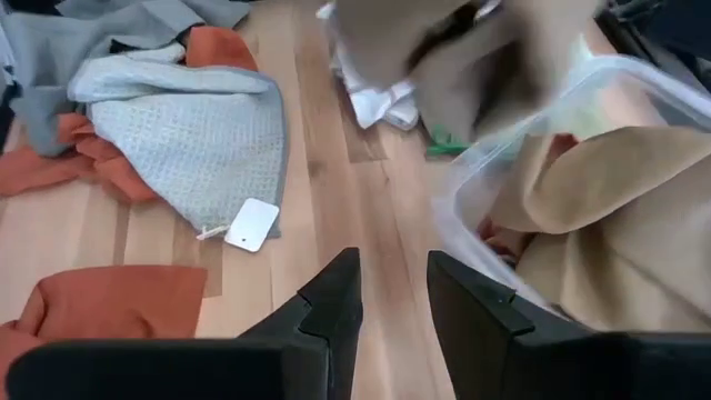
The camera sees the white tag at pixel (256, 218) at a depth of 13.5 inches.
The z-distance from the camera to the orange towel at pixel (94, 162) is 12.5 inches.
The TCP must translate sideways to align with the white tag at pixel (256, 218), by 4.3 inches to the left.
Centering the tool tip on the orange towel at pixel (94, 162) calls for a sideways translation of 9.7 inches to the left.
